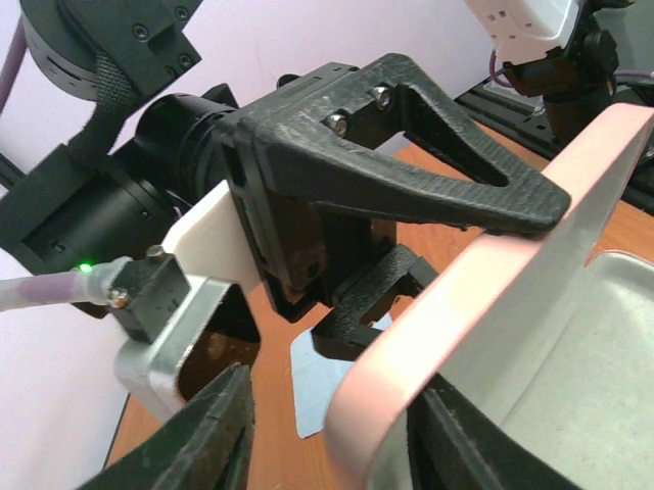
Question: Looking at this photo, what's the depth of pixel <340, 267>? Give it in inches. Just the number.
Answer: 7.1

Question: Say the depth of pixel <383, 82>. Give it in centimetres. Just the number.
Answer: 12.6

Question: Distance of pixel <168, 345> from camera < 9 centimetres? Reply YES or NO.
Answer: NO

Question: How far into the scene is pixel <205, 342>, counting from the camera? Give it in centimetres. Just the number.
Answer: 11.9

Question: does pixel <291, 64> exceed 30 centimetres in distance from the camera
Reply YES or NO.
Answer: YES

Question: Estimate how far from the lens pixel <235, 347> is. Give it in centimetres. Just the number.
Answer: 13.6

